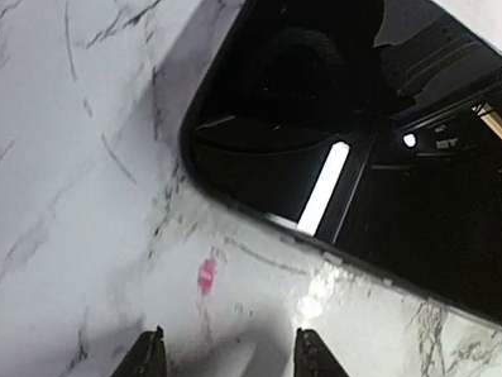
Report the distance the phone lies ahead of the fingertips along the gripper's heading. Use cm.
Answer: Approx. 1.3 centimeters.
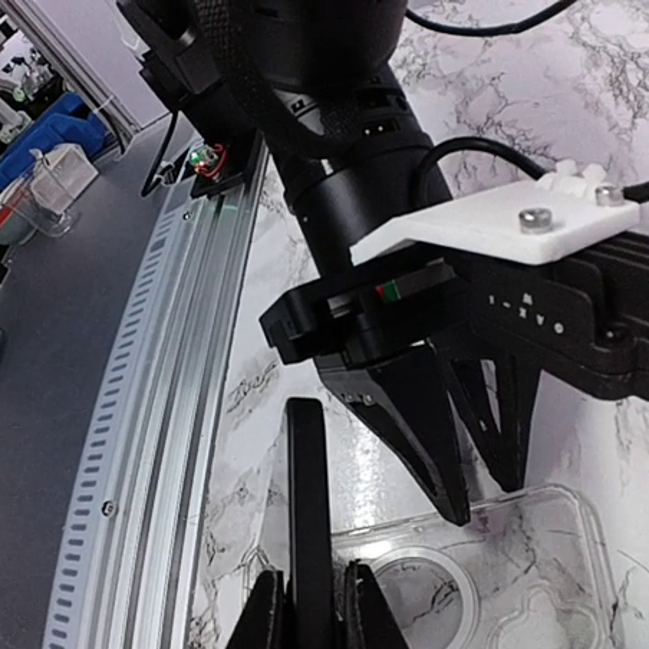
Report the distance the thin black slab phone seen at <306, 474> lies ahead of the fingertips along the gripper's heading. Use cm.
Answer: Approx. 1.4 centimeters.
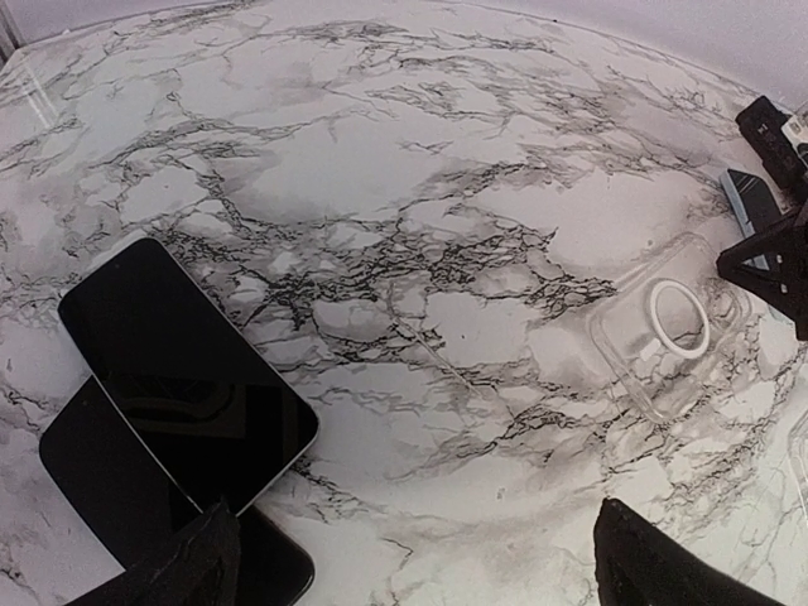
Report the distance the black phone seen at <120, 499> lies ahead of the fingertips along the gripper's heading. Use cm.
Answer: Approx. 4.1 centimeters.
